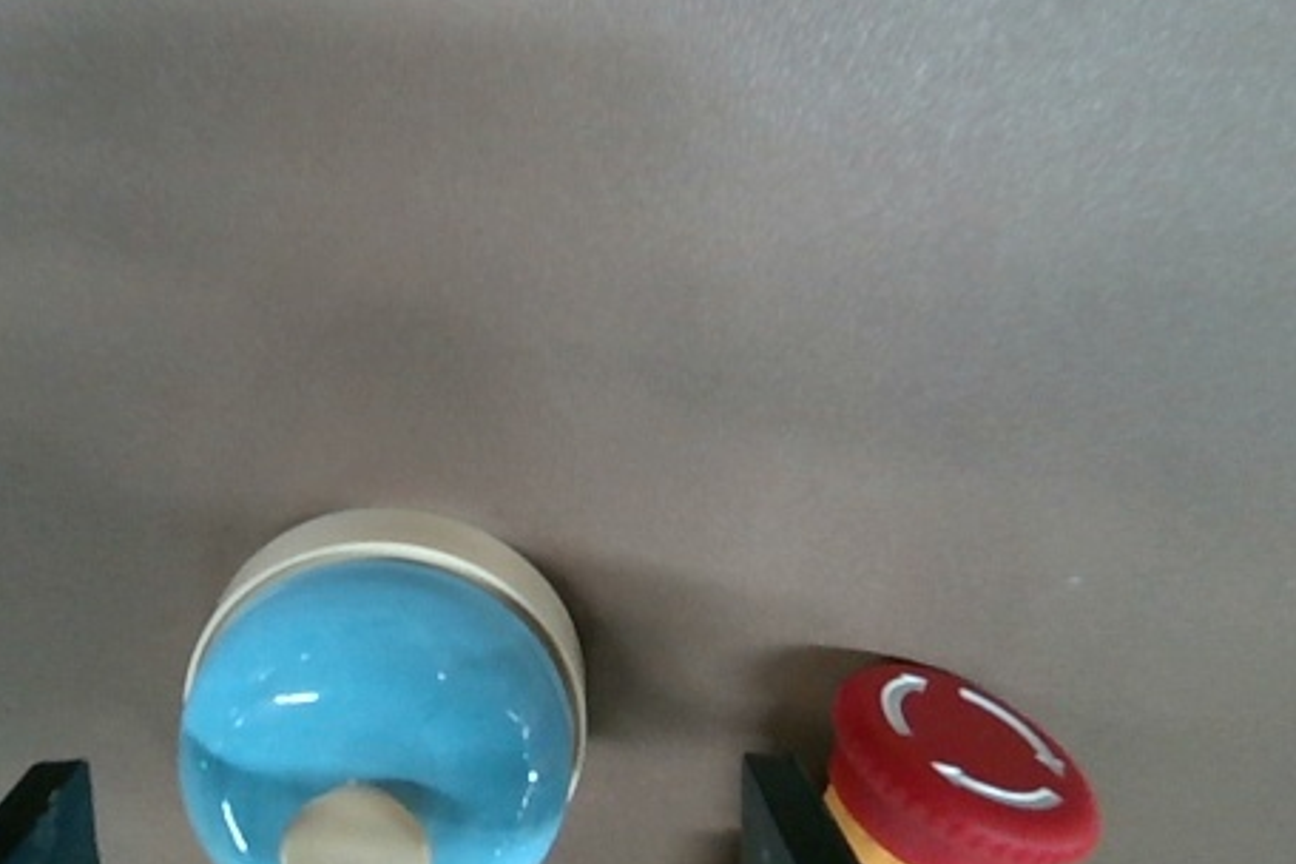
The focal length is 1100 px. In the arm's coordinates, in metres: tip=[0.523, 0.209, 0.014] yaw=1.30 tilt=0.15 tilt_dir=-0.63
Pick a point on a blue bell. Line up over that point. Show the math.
Blue bell: at (385, 731)
Where the gripper would land: (417, 776)
Error right in the picture ≈ -0.002 m
Error up in the picture ≈ 0.015 m
Picture right, in the arm's axes = (cos(yaw), sin(yaw)) = (cos(1.30), sin(1.30)) = (0.267, 0.964)
Picture up, in the arm's axes = (-sin(yaw), cos(yaw)) = (-0.964, 0.267)
Move = error right × picture right + error up × picture up = -0.002 × (0.267, 0.964) + 0.015 × (-0.964, 0.267) = (-0.015, 0.002) m
Target = tip + move = (0.523, 0.209) + (-0.015, 0.002) = (0.508, 0.211) m
Distance to move = √((-0.015)² + 0.002²) = 0.015 m
Lined up already (within 0.02 m)? 0.015 < 0.02, so yes
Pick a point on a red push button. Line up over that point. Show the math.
Red push button: at (964, 768)
Where the gripper would land: (417, 776)
Error right in the picture ≈ 0.078 m
Error up in the picture ≈ 0.005 m
Picture right, in the arm's axes = (cos(yaw), sin(yaw)) = (cos(1.30), sin(1.30)) = (0.267, 0.964)
Picture up, in the arm's axes = (-sin(yaw), cos(yaw)) = (-0.964, 0.267)
Move = error right × picture right + error up × picture up = 0.078 × (0.267, 0.964) + 0.005 × (-0.964, 0.267) = (0.016, 0.077) m
Target = tip + move = (0.523, 0.209) + (0.016, 0.077) = (0.539, 0.286) m
Distance to move = √(0.016² + 0.077²) = 0.079 m
Lined up already (within 0.02 m)? 0.079 ≥ 0.02, so no
